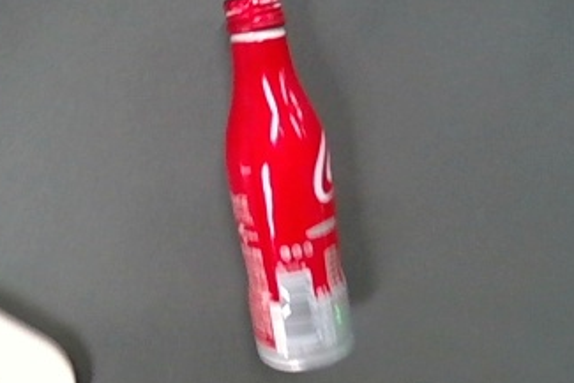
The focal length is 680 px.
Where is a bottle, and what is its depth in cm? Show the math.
Pixel: (281, 184)
Edges: (230, 188), (330, 175)
Apparent span = sqrt((330 - 230)^2 + (188 - 175)^2) = 101 px
True span ≈ 4.6 cm
Distance = focal length * true span / apparent span = 680 * 4.6 / 101 = 31.0 cm
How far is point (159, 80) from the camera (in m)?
0.353
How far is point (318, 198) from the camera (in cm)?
30.8
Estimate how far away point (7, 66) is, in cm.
35.0
